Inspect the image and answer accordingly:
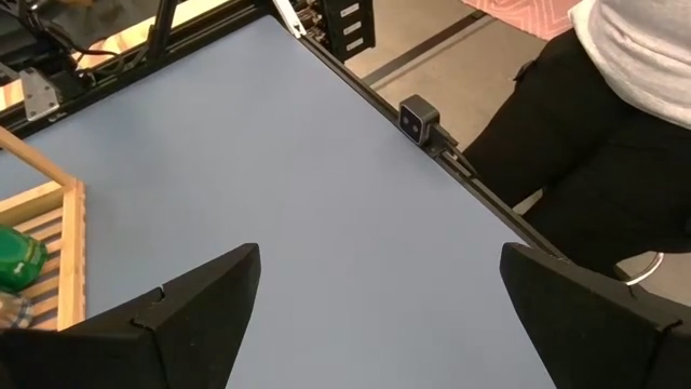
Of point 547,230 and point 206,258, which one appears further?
point 547,230

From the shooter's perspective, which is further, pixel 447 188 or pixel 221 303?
pixel 447 188

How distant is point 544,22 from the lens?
1.624 metres

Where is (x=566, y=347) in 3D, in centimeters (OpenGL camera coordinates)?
(5.0, -3.4, -7.9)

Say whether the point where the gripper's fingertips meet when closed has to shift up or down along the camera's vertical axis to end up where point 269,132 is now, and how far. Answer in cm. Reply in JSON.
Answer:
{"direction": "up", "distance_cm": 11.2}

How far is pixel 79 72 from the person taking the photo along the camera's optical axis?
55.9 cm

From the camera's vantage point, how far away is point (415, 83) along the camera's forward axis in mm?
1572

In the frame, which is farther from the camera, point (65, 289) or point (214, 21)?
point (214, 21)

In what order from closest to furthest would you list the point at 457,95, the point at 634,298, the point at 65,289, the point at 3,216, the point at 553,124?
the point at 634,298 < the point at 65,289 < the point at 3,216 < the point at 553,124 < the point at 457,95

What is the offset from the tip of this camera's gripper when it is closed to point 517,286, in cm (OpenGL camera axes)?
(3.8, -0.6, 1.2)

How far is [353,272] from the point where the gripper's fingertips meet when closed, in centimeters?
27.6

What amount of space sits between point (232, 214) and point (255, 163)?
3.10 inches

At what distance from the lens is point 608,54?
19.26 inches

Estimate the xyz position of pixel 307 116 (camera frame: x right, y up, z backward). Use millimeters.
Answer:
(-60, 118, -507)

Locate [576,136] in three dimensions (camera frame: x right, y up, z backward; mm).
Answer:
(375, 100, -570)

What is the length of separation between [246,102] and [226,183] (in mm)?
148

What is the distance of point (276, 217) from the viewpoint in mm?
426

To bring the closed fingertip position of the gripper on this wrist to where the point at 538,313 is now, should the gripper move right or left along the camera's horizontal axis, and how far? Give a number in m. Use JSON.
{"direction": "right", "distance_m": 0.039}

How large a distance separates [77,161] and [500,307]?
605 millimetres

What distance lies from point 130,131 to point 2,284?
0.253m

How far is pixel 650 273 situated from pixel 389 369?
1047 mm

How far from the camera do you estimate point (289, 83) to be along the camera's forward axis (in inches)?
21.52

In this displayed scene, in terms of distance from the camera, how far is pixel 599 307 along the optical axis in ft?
0.229

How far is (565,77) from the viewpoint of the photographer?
570mm

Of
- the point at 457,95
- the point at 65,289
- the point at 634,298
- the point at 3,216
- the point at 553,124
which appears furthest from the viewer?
the point at 457,95

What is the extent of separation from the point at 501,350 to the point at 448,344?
0.047 meters

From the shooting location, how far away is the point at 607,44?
0.484 m
